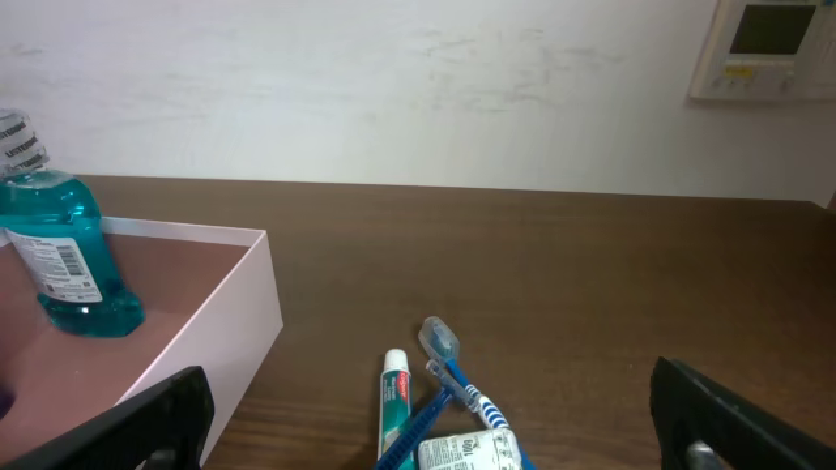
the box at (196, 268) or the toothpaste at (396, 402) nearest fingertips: The toothpaste.
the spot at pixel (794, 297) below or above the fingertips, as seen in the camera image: Above.
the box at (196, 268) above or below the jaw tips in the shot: Above.
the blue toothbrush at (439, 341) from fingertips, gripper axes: Right: 0.018 m; down: 0.135 m; forward: 0.184 m.
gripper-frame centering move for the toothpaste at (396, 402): Left: 0.012 m; down: 0.137 m.
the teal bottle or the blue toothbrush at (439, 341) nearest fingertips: The blue toothbrush.
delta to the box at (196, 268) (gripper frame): Left: 0.174 m; down: 0.093 m; forward: 0.220 m.
